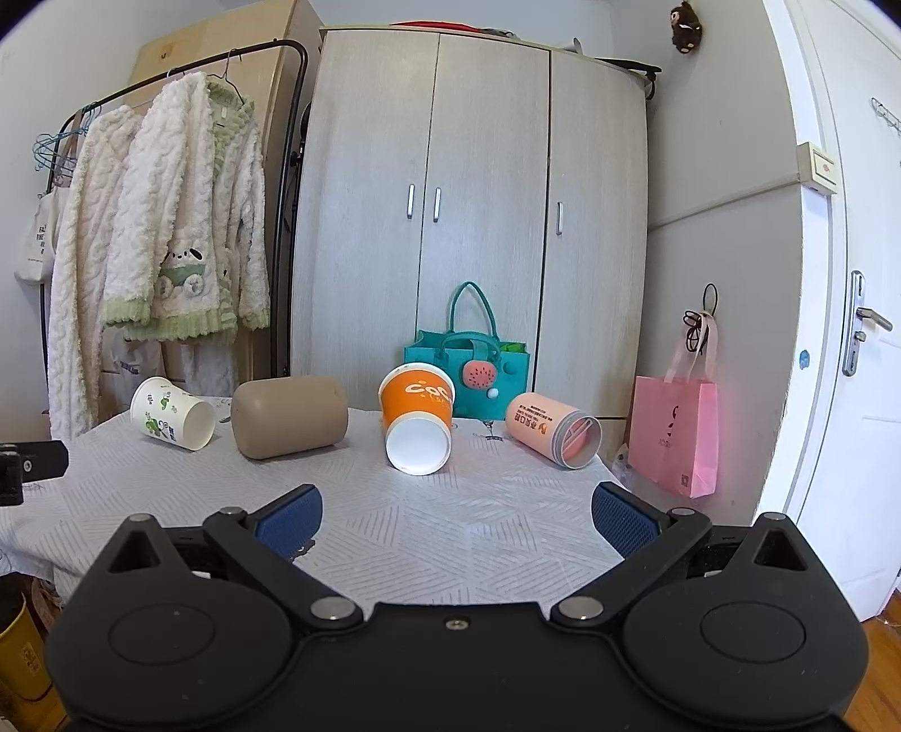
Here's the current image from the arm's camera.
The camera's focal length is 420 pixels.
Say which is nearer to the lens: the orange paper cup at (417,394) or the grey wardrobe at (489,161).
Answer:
orange paper cup
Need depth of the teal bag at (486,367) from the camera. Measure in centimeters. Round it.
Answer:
95
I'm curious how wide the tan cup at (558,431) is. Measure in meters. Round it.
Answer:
0.06
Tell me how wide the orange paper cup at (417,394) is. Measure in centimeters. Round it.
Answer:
7
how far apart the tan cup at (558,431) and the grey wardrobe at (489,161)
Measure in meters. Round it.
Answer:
0.94
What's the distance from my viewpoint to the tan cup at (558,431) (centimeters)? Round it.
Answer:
41
